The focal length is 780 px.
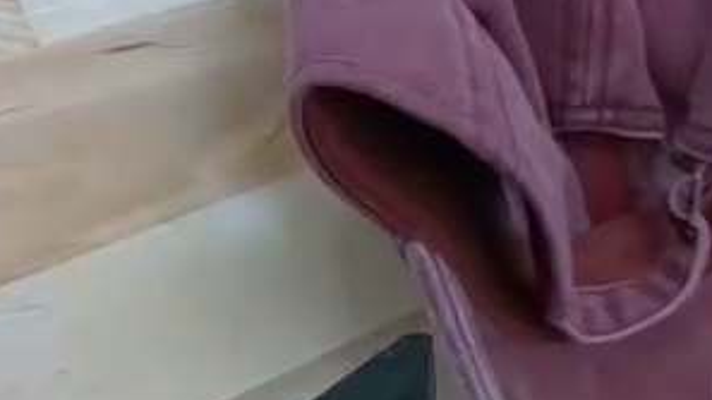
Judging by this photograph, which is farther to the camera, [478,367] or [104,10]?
[104,10]

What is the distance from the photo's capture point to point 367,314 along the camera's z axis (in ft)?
0.65

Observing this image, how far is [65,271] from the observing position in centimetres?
18.2

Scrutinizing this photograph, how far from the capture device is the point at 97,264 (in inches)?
7.23

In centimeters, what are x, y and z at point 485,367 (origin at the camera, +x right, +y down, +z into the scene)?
(2.6, 3.3, 15.0)

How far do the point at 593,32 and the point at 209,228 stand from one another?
105mm

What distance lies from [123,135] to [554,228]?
0.320 feet

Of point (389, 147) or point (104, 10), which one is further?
point (104, 10)

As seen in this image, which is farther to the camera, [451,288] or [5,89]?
[5,89]

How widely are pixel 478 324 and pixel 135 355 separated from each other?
3.17 inches

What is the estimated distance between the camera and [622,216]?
214 mm

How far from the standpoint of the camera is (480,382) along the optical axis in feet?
0.49

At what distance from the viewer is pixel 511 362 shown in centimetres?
16.3

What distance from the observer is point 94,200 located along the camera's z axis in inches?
7.22

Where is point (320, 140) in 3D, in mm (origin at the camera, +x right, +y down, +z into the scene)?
(-5, -9, 129)

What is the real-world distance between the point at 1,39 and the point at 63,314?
2.31 inches

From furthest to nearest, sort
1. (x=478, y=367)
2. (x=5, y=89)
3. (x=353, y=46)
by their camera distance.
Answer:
(x=5, y=89) > (x=478, y=367) > (x=353, y=46)

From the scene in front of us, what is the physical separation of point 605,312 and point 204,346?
97 millimetres

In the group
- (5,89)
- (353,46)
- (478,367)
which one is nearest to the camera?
(353,46)

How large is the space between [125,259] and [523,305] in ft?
0.29

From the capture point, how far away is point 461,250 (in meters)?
0.15

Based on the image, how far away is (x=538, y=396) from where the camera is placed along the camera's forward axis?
0.17m

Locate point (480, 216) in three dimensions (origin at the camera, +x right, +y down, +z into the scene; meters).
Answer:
(0.026, 0.004, 0.161)
